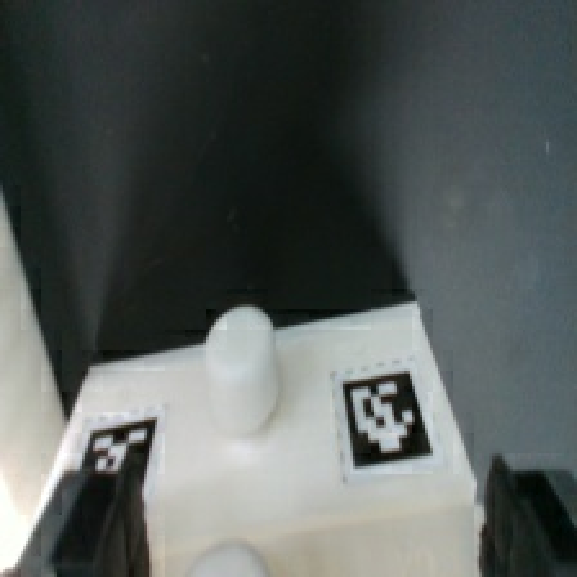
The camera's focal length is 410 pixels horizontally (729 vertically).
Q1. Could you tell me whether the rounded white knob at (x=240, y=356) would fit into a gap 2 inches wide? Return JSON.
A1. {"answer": true}

